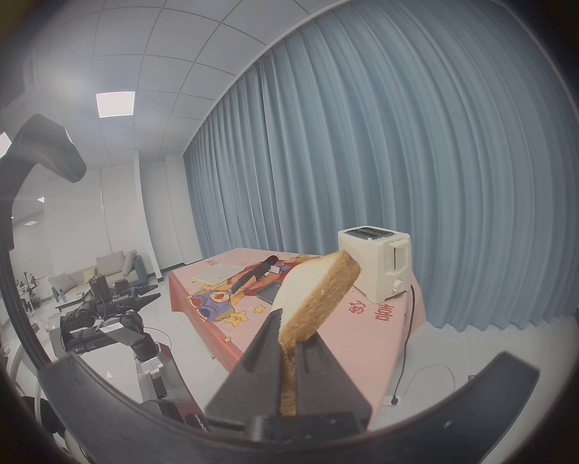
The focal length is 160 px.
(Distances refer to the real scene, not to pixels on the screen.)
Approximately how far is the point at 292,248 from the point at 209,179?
2067 mm

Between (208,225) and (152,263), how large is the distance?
152.7 cm

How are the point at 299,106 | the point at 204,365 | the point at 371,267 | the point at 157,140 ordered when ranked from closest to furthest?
the point at 371,267, the point at 204,365, the point at 299,106, the point at 157,140

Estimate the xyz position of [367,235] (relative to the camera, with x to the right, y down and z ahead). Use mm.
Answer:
(213, 10, 402)

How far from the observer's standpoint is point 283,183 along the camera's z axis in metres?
1.440

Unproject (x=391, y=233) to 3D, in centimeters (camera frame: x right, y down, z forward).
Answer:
(27.3, 0.3, 37.6)

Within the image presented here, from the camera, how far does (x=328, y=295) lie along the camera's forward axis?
0.061 m

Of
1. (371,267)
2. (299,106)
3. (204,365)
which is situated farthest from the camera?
(299,106)

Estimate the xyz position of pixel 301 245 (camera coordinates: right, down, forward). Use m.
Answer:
(0.107, 0.123, 1.441)

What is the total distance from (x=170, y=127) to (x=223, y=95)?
1.284 meters

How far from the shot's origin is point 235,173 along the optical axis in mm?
1923

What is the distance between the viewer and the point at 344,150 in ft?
3.407

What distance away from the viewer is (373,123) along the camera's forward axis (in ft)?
2.729

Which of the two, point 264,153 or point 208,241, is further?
point 208,241

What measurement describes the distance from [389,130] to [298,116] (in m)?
0.749

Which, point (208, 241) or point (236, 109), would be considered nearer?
point (236, 109)

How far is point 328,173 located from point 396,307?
3.438ft

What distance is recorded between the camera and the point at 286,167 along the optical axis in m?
1.422

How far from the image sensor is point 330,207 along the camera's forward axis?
3.971ft

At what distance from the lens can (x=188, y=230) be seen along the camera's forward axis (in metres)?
3.589

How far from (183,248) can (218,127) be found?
298.6 centimetres

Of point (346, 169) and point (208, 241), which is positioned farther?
point (208, 241)

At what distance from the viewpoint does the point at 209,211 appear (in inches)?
110.15
